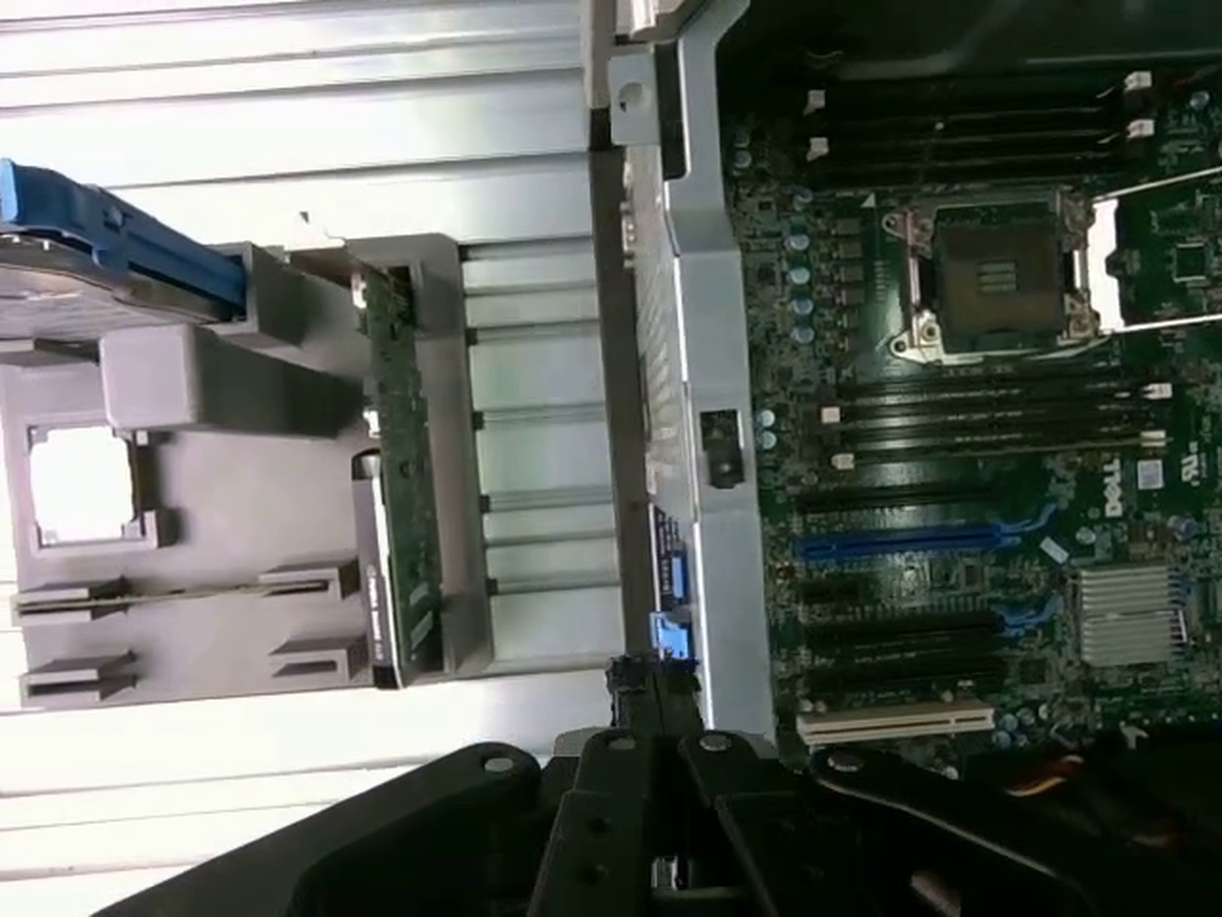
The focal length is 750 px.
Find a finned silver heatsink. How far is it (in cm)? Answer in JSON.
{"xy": [1131, 616], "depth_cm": 33.7}
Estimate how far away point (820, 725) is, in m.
0.335
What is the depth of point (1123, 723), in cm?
34.8
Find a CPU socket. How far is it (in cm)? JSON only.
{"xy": [995, 291], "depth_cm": 33.9}
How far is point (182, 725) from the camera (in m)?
0.361
